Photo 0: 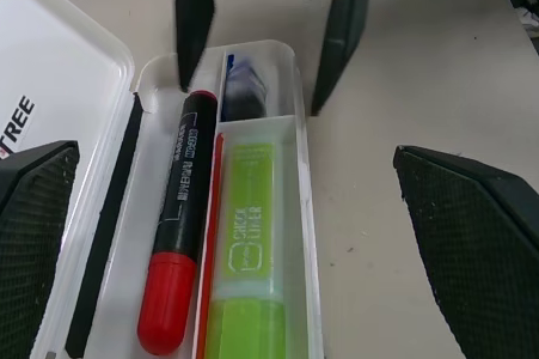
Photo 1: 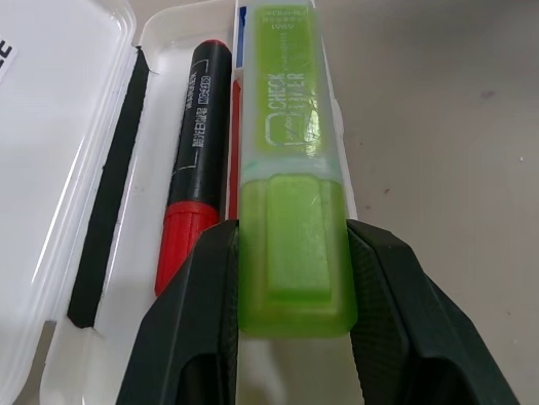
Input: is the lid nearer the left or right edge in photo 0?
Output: left
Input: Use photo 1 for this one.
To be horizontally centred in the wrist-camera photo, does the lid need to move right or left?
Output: right
